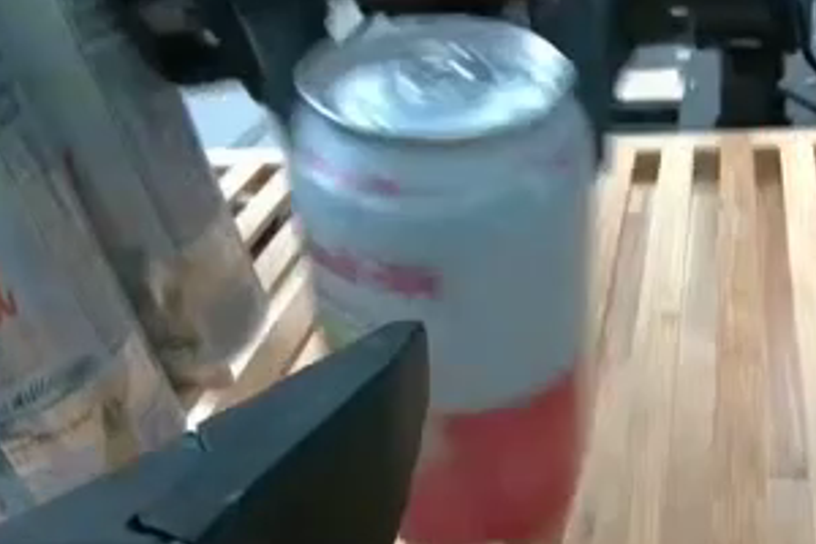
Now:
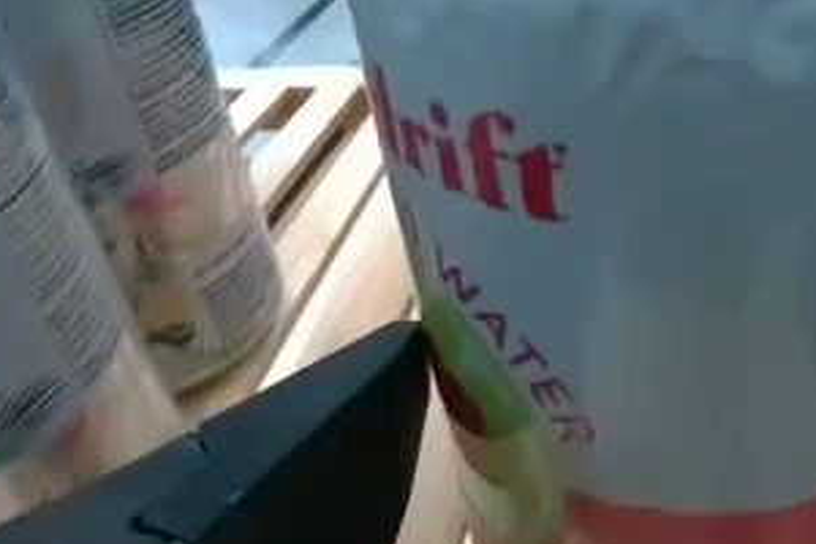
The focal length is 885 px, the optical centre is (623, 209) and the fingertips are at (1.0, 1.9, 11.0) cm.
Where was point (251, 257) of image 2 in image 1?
[237, 293]
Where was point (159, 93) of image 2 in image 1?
[177, 206]
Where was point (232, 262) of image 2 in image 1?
[225, 298]
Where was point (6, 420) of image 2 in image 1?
[72, 373]
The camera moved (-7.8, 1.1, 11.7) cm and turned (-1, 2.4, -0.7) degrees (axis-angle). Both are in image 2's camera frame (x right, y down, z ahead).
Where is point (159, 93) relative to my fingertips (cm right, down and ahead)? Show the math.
Same point in image 1: (177, 206)
Lens distortion: small
With the camera's turn undone = (177, 206) rotated by (1, -2.4, 0.7) degrees = (130, 185)
Disparity in y = 185 - 93 = 92 px
Pixels from centre = 185 - 209 = -24 px
Depth = (focal length * move down - pixels from centre * move ahead) / disparity = (885 * 1.1 - (-24) * 11.7) / 92 = (973.5 - (-280.8)) / 92 = 1254.3 / 92 = 13.6 cm
Right of the camera = (x - centre x) * depth / focal length = (159 - 623) * 13.6 / 885 = -7.1 cm
Down from the camera = (y - centre y) * depth / focal length = (93 - 209) * 13.6 / 885 = -1.8 cm
Offset = (right, down, depth) - fingertips = (-7.1, -1.8, 13.6) - (1.0, 1.9, 11.0) = (-8.1, -3.7, 2.6) cm
Between the fingers? no
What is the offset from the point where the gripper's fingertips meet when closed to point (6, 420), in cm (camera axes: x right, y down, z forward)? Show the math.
Same point in image 1: (72, 373)
Lens distortion: too large to triangulate
Depth by eye ~ 10.3 cm
Right of the camera = (x - centre x) * depth / focal length = (6 - 623) * 10.3 / 885 = -7.2 cm
Down from the camera = (y - centre y) * depth / focal length = (420 - 209) * 10.3 / 885 = 2.5 cm
Offset = (right, down, depth) - fingertips = (-7.2, 2.5, 10.3) - (1.0, 1.9, 11.0) = (-8.2, 0.6, -0.7) cm
Between the fingers? no
